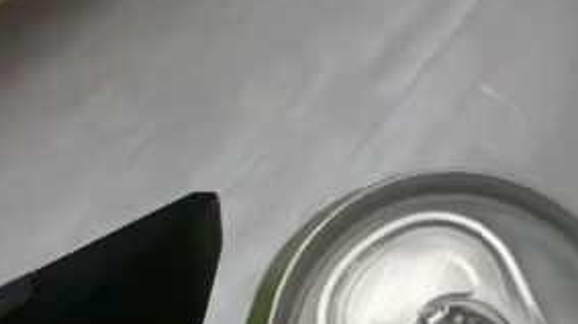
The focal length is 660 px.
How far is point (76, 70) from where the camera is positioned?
253mm

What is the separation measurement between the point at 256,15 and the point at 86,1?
0.066m

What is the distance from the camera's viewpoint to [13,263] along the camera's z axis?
0.226m

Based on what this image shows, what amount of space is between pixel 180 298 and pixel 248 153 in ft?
0.457

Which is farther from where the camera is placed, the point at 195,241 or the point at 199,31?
the point at 199,31

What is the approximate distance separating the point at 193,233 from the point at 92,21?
0.607 feet

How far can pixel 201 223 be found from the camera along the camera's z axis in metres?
0.102

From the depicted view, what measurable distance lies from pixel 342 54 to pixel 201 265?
0.517ft

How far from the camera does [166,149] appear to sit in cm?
23.7

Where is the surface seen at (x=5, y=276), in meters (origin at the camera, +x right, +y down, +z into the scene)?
(-0.087, 0.035, 0.225)

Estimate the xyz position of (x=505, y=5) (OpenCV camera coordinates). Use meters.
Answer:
(0.086, -0.062, 0.249)

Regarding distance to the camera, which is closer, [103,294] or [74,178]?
[103,294]

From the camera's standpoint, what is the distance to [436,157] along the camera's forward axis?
0.227 metres

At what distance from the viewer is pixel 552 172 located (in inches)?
8.70

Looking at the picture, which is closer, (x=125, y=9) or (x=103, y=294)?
(x=103, y=294)

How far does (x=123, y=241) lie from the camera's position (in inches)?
3.53

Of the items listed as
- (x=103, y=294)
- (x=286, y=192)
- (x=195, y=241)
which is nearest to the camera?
(x=103, y=294)

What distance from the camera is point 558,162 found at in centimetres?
22.2

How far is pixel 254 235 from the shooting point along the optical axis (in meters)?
0.222

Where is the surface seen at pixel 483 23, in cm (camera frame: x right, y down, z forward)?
(7.6, -5.4, 24.7)

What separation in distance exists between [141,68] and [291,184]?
73 millimetres

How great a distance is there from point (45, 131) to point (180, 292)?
16.6cm

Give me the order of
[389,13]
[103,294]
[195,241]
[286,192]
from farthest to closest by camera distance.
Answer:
1. [389,13]
2. [286,192]
3. [195,241]
4. [103,294]
